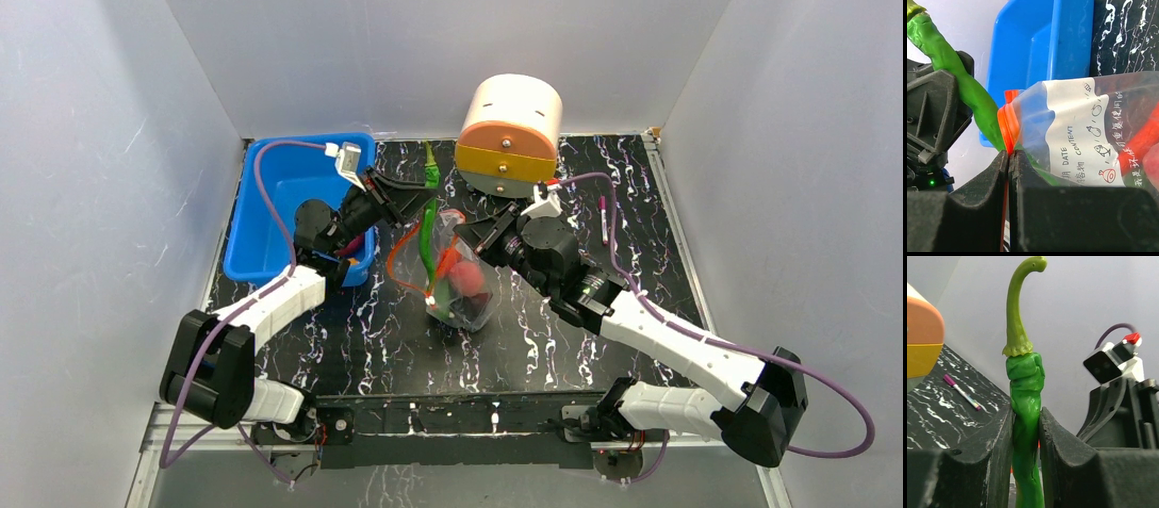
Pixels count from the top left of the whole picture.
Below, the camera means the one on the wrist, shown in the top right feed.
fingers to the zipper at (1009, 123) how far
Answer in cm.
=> about 2.1 cm
